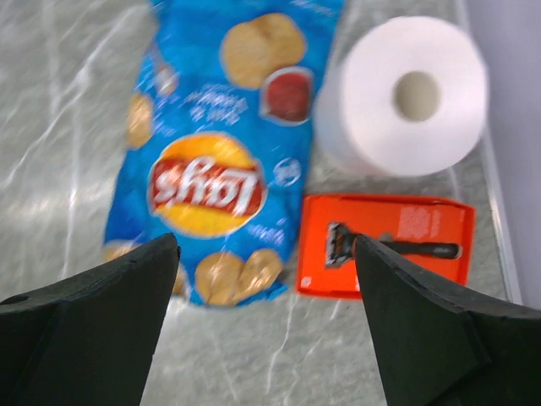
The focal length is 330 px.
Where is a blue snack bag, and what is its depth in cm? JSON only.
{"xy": [215, 168], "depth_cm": 29.4}
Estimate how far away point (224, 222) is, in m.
0.309
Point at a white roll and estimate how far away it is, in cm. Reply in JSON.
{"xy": [401, 110], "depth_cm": 23.7}
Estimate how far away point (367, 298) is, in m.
0.129
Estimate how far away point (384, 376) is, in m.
0.109
